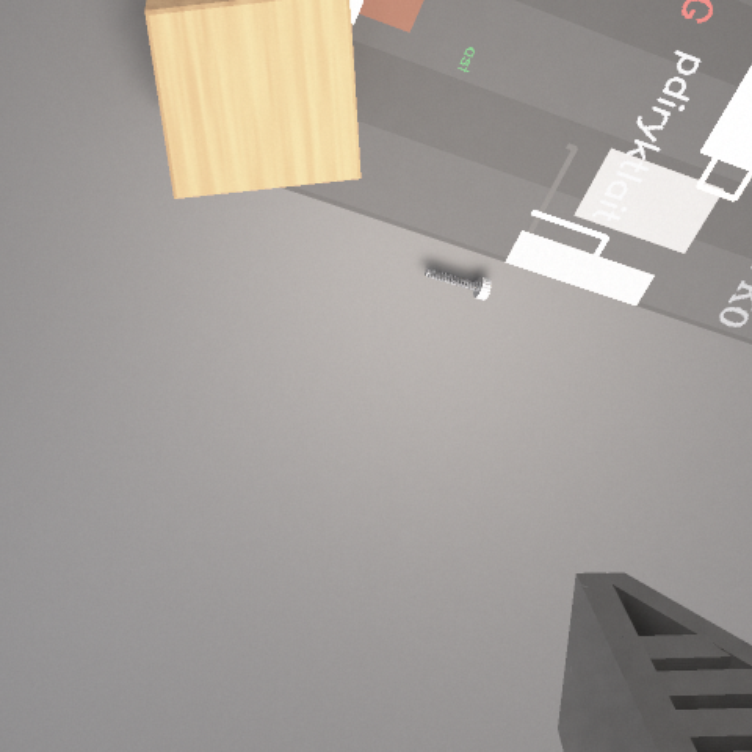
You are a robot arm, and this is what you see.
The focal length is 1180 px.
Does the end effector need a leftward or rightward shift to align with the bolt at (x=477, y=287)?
right
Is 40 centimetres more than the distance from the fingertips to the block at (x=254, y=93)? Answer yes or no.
yes
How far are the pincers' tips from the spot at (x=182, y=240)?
about 27.6 centimetres
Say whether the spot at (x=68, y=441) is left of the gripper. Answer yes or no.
yes
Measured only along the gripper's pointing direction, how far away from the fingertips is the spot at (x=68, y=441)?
about 27.2 centimetres
